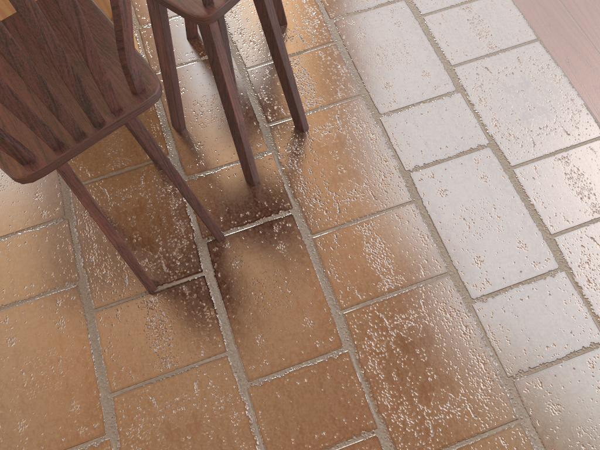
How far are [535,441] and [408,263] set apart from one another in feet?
2.25

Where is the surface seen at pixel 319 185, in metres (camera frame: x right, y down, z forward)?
(0.07, -0.15, 2.00)

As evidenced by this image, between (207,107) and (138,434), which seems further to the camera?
(207,107)

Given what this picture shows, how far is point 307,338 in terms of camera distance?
69.8 inches

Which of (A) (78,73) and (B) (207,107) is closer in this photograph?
(A) (78,73)

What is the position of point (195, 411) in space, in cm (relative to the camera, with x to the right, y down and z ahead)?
(-34, 61, 169)

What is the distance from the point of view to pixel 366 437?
165 centimetres

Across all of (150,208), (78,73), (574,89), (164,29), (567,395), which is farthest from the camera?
(574,89)

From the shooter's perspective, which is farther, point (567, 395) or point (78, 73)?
point (567, 395)

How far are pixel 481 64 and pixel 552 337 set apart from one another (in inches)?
45.3

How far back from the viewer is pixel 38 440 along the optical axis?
167 cm

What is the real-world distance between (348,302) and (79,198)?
94 cm

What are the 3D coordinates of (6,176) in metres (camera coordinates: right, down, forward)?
(-1.16, -0.19, 2.06)

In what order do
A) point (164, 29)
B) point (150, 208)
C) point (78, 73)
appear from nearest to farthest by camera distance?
1. point (78, 73)
2. point (164, 29)
3. point (150, 208)

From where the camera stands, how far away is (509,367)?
1.71 meters

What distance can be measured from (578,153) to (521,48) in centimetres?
54

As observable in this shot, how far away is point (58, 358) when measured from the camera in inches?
69.8

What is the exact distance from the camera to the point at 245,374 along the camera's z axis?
173cm

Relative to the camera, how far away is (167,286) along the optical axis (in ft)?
6.10

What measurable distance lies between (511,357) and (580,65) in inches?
50.6

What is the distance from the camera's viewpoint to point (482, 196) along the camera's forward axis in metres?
1.96

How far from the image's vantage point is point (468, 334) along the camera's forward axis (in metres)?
1.76

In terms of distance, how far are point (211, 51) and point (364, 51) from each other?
972 millimetres
